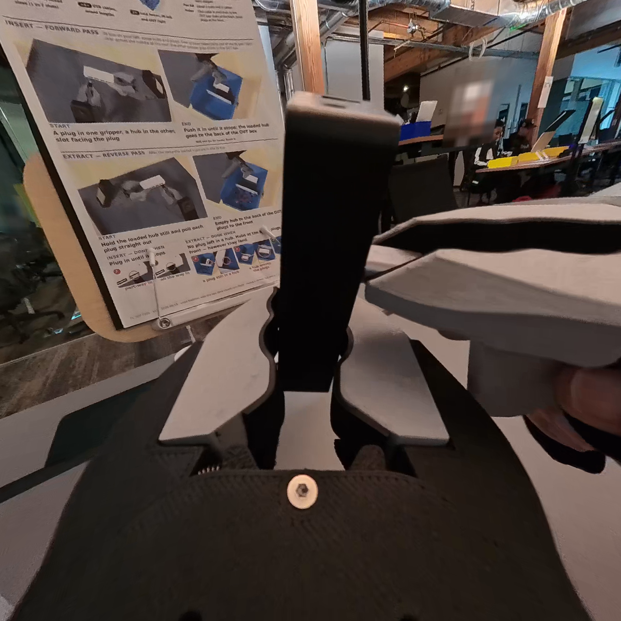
* **the black USB hub near (335, 235) distance from viewpoint:** 71 mm
* **camera-nearest of the point at (548, 116) and the wooden board stand near (57, 226):** the wooden board stand near (57, 226)
* **the black USB hub near (335, 235) to the point at (521, 254) dist:** 47 mm
* **distant one of the point at (303, 267), the point at (15, 115):** the point at (15, 115)
